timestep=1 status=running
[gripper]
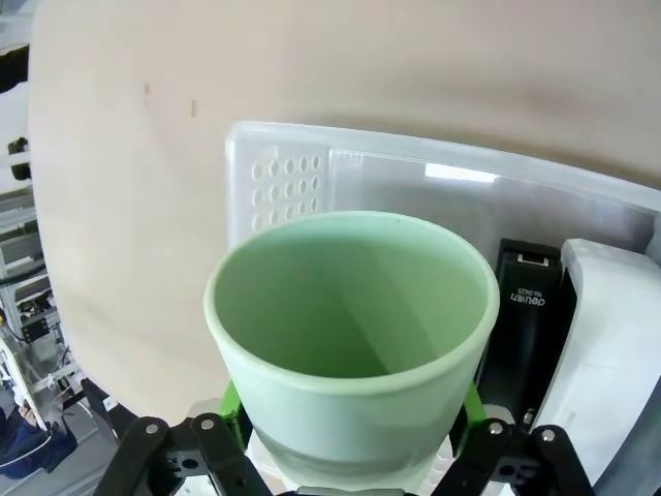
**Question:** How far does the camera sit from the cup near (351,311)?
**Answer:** Somewhere near 13.6 cm.

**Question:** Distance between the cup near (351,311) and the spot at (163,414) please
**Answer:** Approximately 40.1 cm.

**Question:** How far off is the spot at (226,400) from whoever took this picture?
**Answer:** The camera is 11.3 cm from the spot at (226,400).

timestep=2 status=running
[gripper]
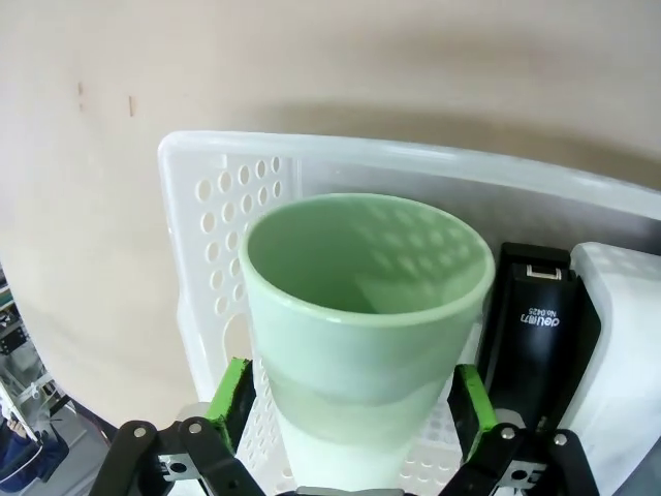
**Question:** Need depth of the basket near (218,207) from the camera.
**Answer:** 13.8 cm or so.

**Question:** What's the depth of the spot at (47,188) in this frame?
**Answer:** About 26.7 cm.

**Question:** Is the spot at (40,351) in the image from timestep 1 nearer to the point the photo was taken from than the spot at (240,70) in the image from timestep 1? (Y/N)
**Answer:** N

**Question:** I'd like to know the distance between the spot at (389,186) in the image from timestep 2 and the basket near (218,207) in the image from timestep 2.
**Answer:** Around 7.6 cm.

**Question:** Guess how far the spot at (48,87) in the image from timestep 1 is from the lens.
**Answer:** That's 34.1 cm.

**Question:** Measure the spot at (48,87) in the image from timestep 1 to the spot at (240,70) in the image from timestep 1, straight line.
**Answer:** Around 33.1 cm, point to point.

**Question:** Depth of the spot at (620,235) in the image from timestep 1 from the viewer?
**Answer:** Somewhere near 15.2 cm.

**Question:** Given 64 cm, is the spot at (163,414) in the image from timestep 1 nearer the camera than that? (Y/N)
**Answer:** Y

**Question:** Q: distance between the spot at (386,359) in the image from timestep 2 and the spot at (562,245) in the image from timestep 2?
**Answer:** My estimate is 11.2 cm.

